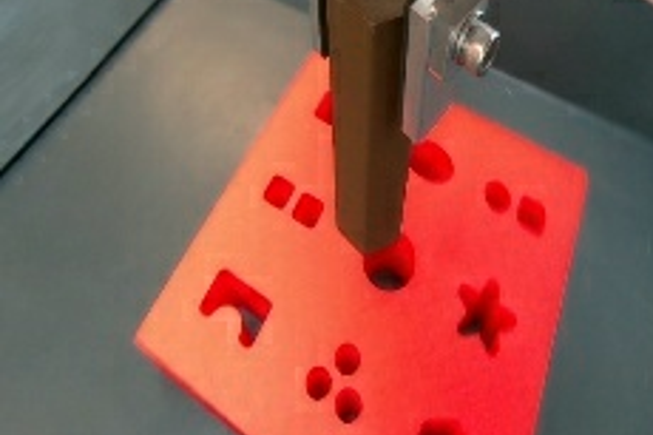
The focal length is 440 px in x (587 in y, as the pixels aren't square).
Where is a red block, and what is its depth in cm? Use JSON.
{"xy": [404, 382], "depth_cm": 26.3}
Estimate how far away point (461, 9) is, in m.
0.109
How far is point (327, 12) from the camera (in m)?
0.132
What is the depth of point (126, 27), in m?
0.463
